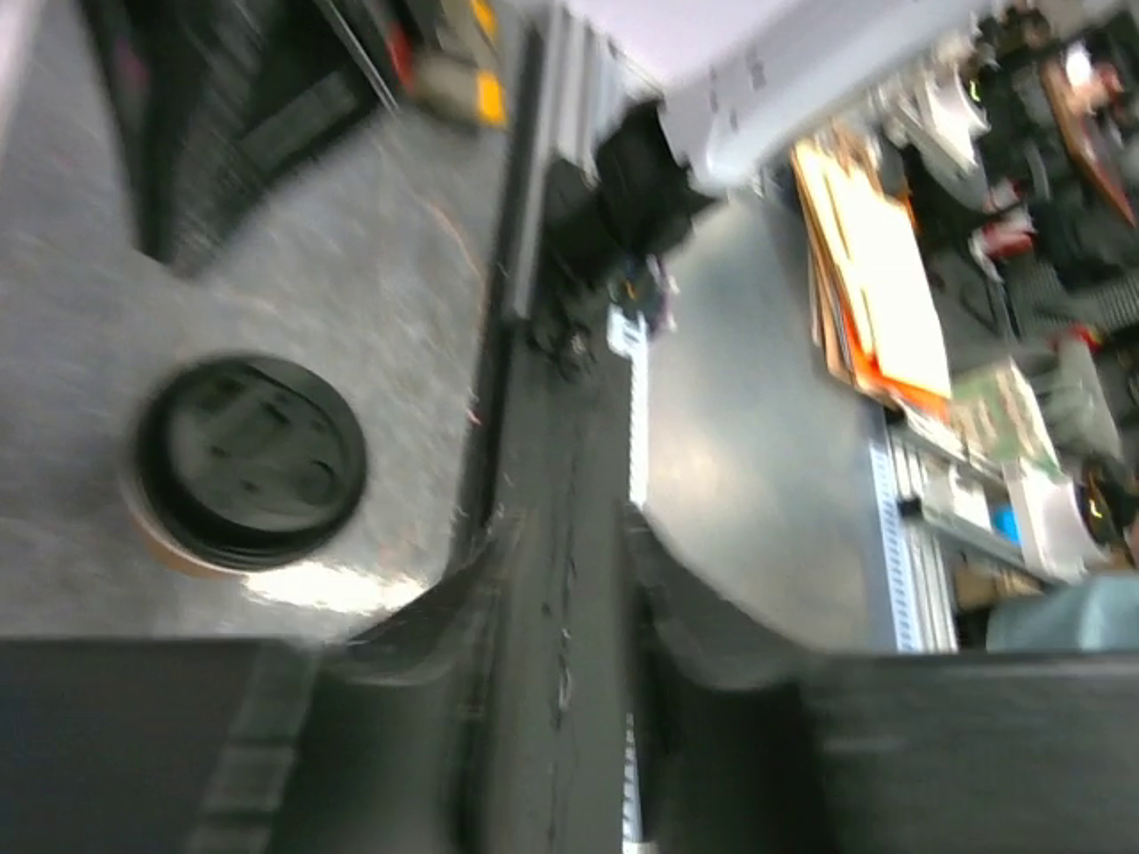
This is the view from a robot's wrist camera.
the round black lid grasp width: 8.3cm.
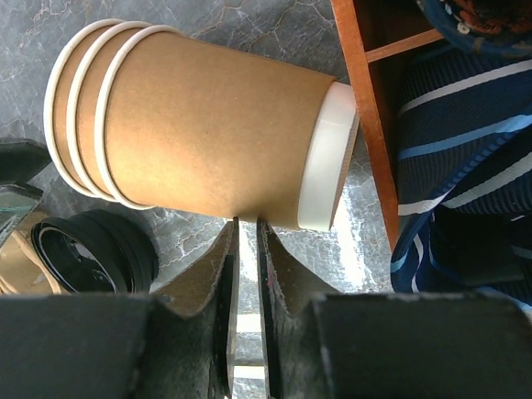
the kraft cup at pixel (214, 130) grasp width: 6.7cm.
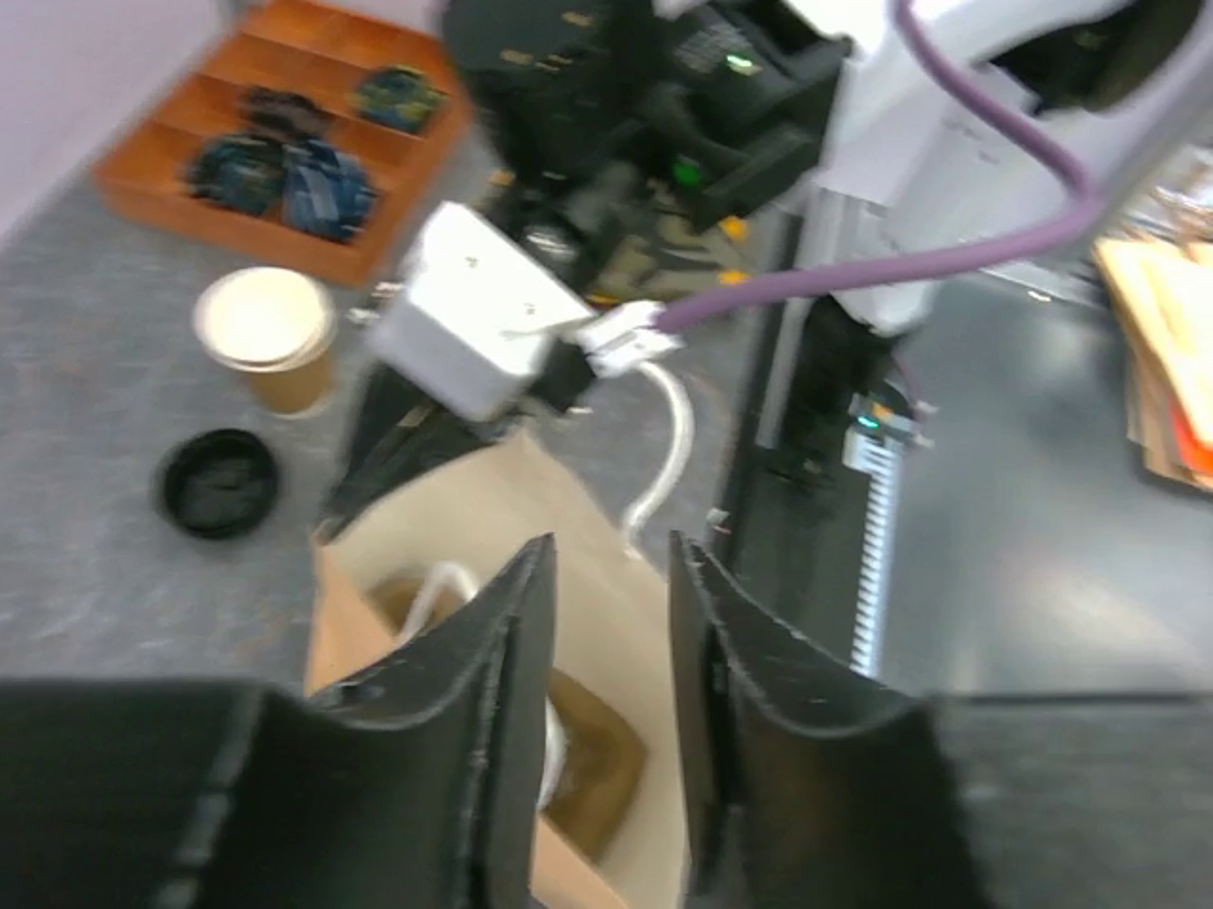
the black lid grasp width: 8.7cm.
